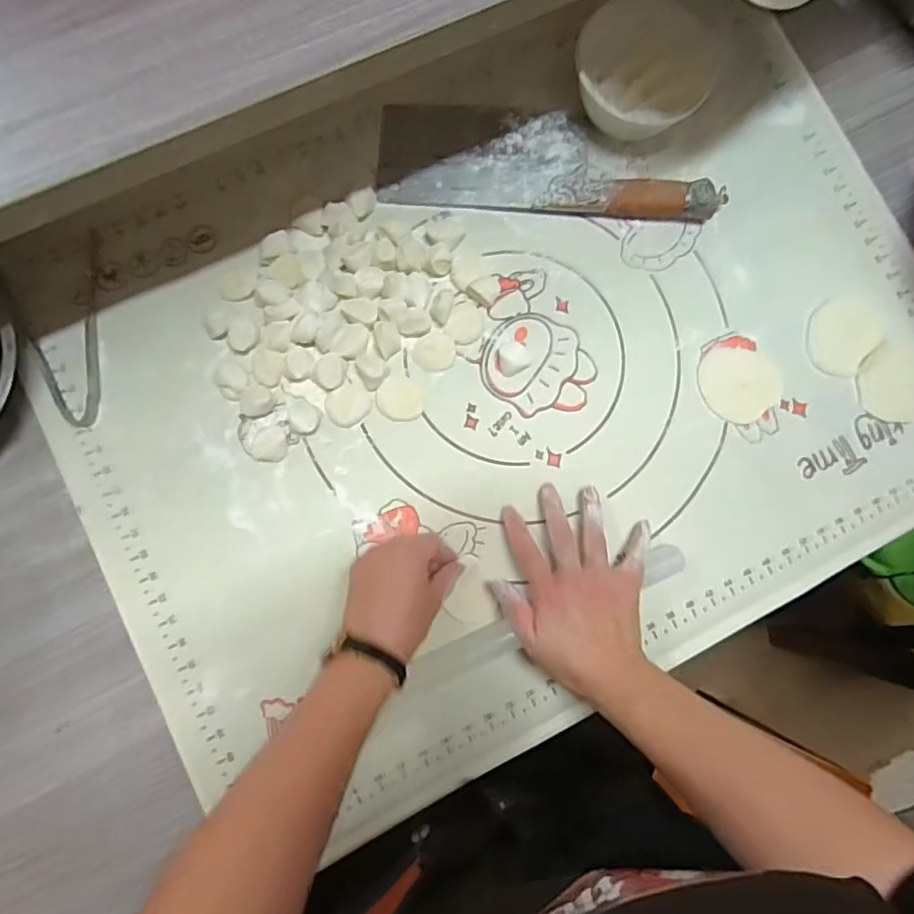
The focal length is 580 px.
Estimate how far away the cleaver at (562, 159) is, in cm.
53.1
